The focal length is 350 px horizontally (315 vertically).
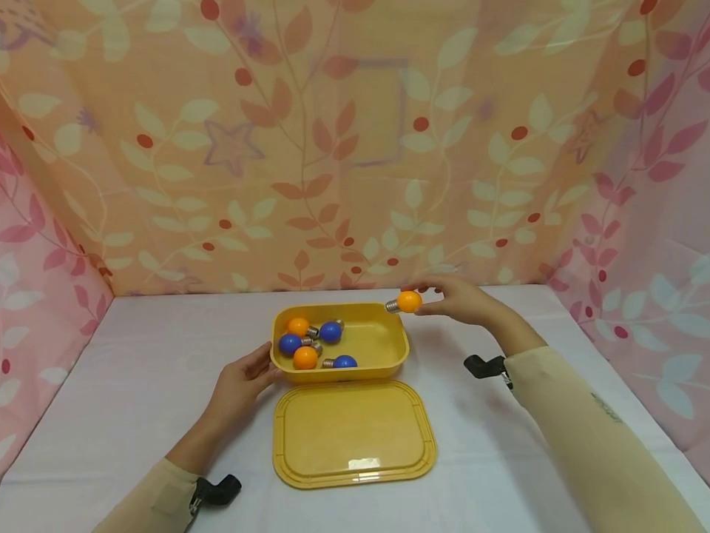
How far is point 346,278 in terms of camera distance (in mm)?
801

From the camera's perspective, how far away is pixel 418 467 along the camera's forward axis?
0.517m

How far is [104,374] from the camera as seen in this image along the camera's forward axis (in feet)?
1.938

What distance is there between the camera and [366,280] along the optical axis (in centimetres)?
81.8

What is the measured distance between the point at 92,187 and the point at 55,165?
0.060 m

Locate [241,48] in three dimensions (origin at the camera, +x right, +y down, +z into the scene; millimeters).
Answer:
(-155, -329, 461)

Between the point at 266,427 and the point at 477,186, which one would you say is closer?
the point at 266,427

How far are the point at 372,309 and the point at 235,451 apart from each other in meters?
0.407

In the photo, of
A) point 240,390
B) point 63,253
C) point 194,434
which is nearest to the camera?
point 194,434

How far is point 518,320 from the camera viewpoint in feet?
1.633

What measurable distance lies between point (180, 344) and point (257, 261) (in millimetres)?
242

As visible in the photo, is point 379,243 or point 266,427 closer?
point 266,427

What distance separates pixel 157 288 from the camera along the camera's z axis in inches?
29.91

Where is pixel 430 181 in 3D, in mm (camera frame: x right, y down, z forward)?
(135, -169, 635)

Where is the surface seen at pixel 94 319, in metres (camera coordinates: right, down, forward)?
(-0.538, 0.121, 0.675)

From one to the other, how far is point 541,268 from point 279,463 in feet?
2.364

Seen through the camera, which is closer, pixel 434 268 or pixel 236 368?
pixel 236 368

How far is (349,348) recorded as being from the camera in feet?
2.196

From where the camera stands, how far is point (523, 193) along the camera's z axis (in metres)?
0.680

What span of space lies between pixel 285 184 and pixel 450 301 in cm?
35.7

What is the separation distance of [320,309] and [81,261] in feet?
1.621

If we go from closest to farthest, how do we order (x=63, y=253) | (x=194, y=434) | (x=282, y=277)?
(x=194, y=434), (x=63, y=253), (x=282, y=277)

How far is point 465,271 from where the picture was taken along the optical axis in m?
0.819
